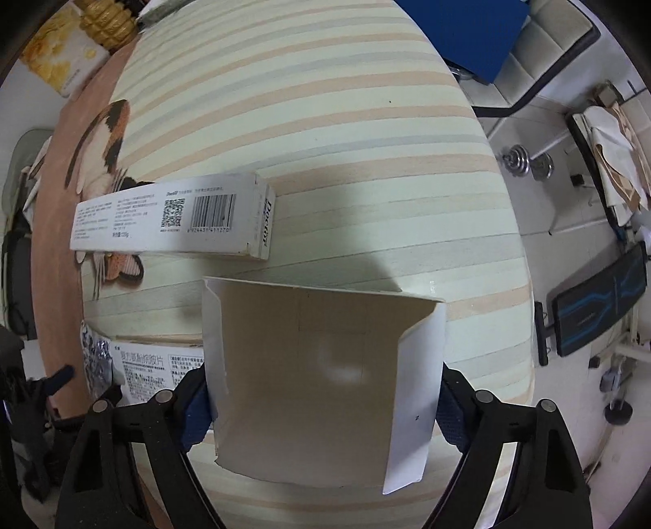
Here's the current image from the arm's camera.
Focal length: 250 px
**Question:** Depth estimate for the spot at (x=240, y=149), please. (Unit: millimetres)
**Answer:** Estimated at 163 millimetres.

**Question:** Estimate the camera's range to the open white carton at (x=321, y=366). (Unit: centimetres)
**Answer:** The depth is 7.9 centimetres.

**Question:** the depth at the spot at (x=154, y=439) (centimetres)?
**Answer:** That's 5.0 centimetres.

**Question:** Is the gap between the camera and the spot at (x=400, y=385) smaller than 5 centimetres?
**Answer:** no

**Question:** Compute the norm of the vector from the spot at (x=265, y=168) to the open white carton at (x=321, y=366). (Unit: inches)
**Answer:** I'd say 5.4 inches.

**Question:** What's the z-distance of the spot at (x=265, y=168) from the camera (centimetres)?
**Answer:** 16.1 centimetres, roughly.

